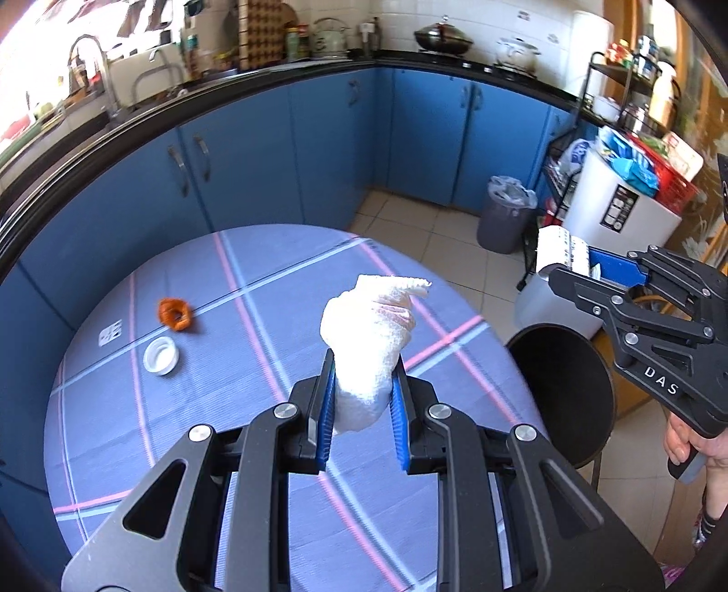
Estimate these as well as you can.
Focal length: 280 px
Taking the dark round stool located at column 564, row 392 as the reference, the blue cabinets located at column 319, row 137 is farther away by 44.8 centimetres.
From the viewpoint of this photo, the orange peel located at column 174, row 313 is 26.2 centimetres away.
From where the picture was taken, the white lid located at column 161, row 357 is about 23.3 centimetres away.
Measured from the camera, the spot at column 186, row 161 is 42.3 centimetres away.
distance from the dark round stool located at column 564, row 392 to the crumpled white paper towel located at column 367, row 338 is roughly 48.5 centimetres
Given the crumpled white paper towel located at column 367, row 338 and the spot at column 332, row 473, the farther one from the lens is the spot at column 332, row 473.
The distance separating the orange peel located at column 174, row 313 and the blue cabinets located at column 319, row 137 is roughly 79.1 centimetres.
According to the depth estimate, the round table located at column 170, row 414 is 20.0 centimetres from the camera.
